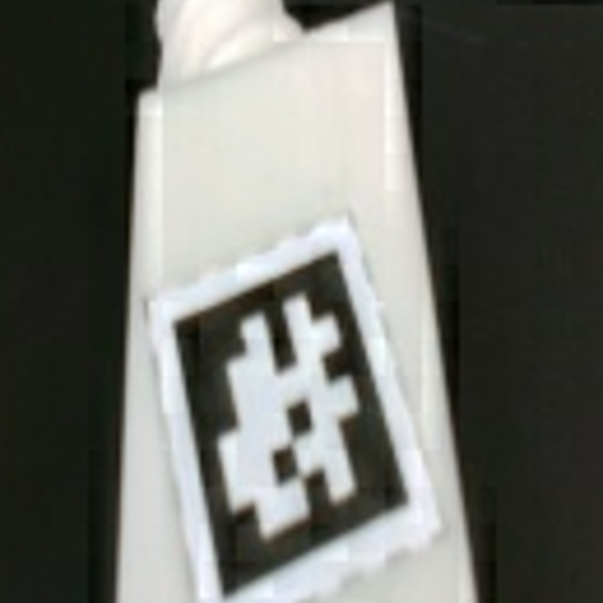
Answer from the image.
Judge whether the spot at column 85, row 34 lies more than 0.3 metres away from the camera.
No

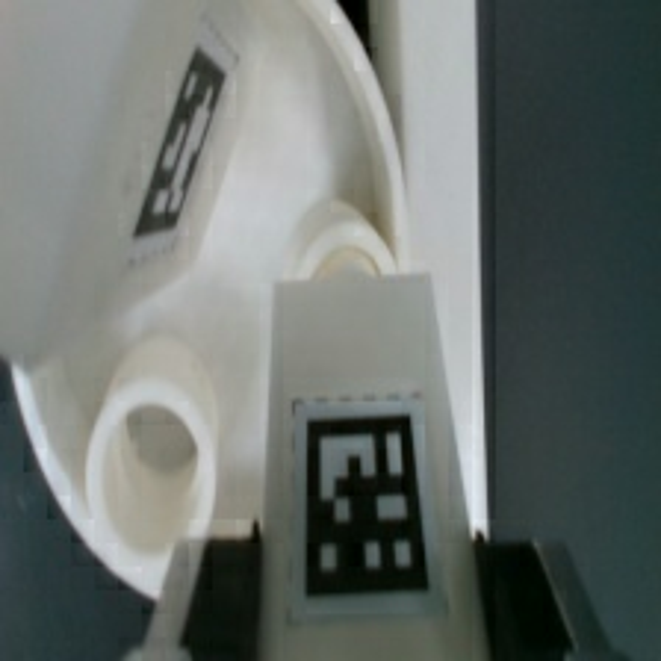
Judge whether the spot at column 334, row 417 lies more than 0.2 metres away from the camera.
No

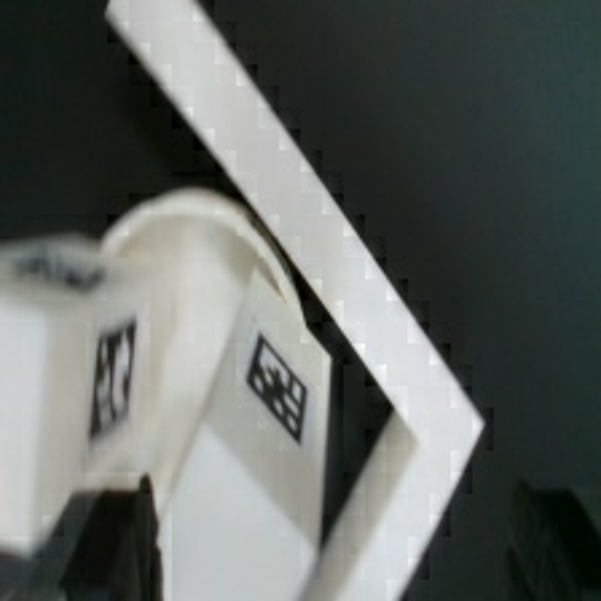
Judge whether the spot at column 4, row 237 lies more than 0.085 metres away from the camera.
Yes

